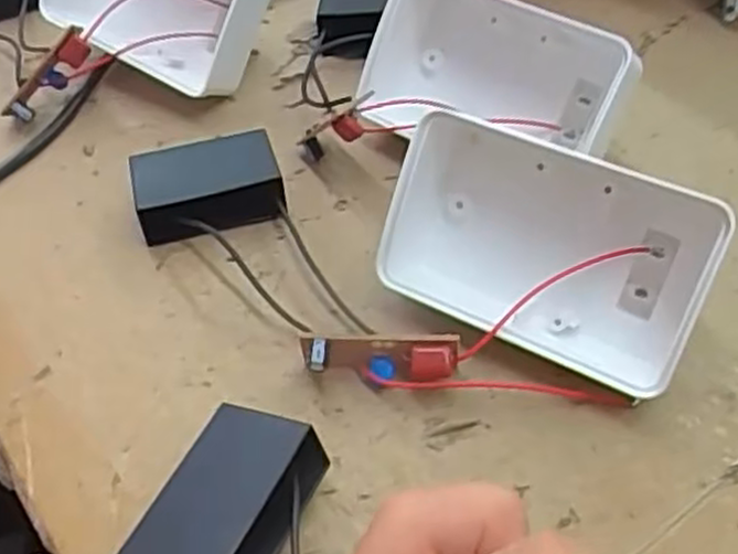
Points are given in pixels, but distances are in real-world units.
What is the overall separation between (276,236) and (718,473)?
155 mm

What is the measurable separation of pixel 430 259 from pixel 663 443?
0.086 m

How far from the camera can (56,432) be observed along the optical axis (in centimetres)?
23.6

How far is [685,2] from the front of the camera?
1.198 feet

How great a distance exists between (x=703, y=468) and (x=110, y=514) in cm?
15.7

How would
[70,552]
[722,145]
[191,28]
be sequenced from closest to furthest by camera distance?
[70,552] < [722,145] < [191,28]

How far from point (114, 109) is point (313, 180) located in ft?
0.317

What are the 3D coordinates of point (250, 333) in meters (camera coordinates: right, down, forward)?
(-0.036, 0.017, 0.256)

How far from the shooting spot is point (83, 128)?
331mm

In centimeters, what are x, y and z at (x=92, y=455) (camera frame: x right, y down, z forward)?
(-7.7, 4.9, 23.1)

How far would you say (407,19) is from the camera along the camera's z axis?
303mm

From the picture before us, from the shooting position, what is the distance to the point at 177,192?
27.8 cm

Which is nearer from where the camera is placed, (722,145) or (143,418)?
(143,418)

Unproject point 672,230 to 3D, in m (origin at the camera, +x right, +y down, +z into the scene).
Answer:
(0.085, -0.013, 0.233)

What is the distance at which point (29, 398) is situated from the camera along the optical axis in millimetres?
244

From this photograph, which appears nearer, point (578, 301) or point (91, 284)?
point (578, 301)

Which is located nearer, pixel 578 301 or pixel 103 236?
pixel 578 301

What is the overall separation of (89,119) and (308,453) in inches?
7.58

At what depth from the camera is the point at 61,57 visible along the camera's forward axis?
32.2 cm

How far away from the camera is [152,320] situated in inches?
10.29

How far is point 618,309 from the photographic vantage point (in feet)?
0.800

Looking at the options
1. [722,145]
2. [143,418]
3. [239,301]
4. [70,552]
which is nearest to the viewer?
[70,552]

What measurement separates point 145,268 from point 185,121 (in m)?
0.079
